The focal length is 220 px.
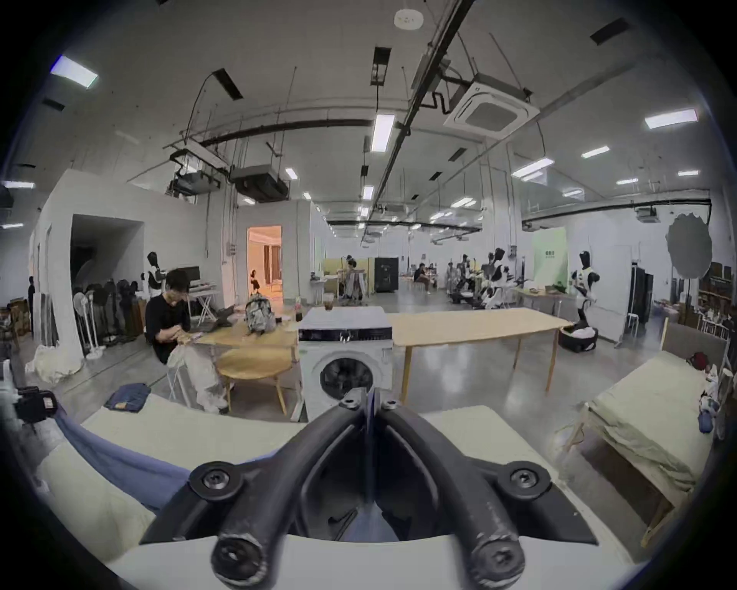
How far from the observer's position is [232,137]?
282.6 centimetres

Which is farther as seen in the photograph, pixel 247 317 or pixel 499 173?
pixel 499 173

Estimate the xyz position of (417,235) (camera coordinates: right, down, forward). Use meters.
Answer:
(1.785, -2.181, 7.630)

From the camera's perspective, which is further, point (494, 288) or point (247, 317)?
point (494, 288)

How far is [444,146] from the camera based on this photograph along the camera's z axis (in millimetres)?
5807

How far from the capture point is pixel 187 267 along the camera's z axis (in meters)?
4.135

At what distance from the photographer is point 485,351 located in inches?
113.76

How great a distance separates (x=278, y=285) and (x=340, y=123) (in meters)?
4.779

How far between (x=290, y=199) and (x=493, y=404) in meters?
6.546

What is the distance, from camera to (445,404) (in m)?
1.783

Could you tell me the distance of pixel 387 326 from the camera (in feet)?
4.297

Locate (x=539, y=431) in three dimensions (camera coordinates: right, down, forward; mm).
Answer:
(1366, 1082, 1151)

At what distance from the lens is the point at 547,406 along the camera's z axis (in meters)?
1.392

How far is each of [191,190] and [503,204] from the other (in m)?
8.778

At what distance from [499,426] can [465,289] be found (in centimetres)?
629.6

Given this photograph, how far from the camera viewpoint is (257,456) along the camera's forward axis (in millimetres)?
574

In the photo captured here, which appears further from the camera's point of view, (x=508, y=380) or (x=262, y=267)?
(x=262, y=267)

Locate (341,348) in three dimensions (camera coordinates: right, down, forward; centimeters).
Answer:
(-16.5, 32.3, 128.0)

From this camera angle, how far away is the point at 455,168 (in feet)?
23.584

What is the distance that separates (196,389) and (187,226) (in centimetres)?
527.4

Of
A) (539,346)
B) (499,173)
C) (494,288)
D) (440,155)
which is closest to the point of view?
(539,346)

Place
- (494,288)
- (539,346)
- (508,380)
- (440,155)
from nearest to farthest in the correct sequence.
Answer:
1. (508,380)
2. (539,346)
3. (494,288)
4. (440,155)

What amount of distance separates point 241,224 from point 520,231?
839.1 cm
